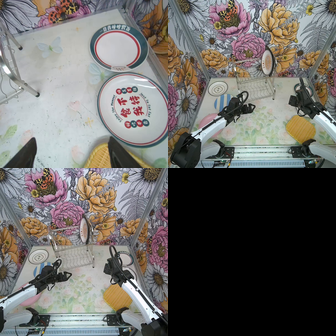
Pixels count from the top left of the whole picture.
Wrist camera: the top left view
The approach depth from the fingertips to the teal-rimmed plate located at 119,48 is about 33.1 centimetres.
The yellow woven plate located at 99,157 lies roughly 20.2 centimetres from the fingertips.
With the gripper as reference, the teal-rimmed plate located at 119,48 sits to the right.
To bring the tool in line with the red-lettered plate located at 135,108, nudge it right.
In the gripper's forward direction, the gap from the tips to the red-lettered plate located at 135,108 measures 17.3 centimetres.
